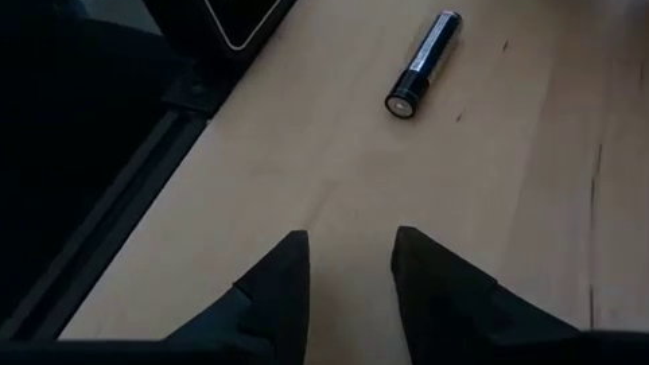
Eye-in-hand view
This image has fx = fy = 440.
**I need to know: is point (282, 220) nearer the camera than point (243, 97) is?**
Yep.

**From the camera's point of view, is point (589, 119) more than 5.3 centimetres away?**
Yep.

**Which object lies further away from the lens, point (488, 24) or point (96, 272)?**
Point (488, 24).

